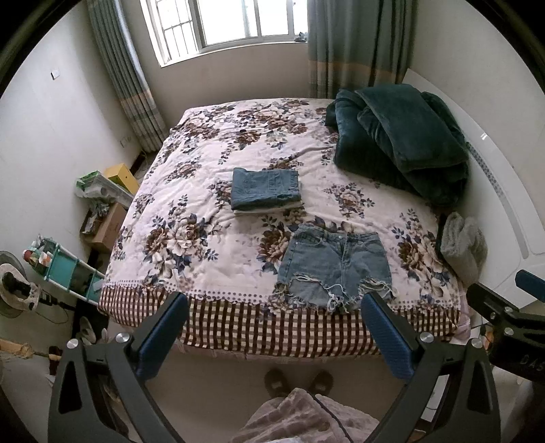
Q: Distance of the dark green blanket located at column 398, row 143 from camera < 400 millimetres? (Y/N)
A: N
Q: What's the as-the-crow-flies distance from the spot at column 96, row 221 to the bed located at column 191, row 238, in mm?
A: 1241 millimetres
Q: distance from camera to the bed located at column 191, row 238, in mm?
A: 915 millimetres
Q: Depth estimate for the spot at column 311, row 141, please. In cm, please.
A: 122.3 centimetres
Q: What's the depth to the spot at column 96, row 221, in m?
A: 1.319 metres
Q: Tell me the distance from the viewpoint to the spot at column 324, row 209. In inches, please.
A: 38.1 inches
